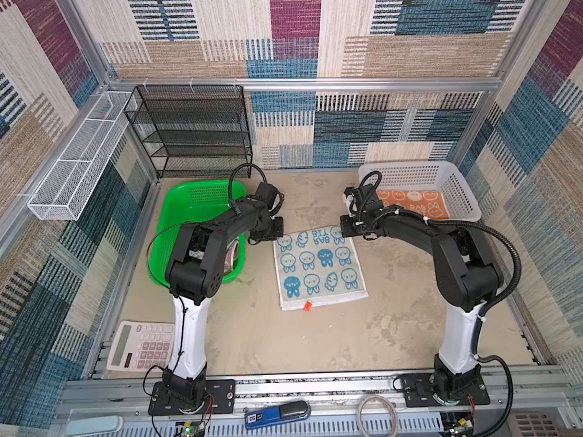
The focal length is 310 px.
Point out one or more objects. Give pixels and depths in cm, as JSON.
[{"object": "white wire mesh tray", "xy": [65, 190], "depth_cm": 71.9}, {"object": "black wire mesh shelf", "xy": [190, 130], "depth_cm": 111.6}]
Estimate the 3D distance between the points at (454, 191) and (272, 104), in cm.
69.3
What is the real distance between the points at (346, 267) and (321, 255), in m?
0.086
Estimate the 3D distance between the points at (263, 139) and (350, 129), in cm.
32.2
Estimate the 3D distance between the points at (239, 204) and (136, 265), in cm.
47.9
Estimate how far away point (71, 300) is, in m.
0.800
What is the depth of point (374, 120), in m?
1.103
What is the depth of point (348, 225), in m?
0.914
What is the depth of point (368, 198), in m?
0.808
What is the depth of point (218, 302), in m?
0.902
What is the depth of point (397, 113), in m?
1.083
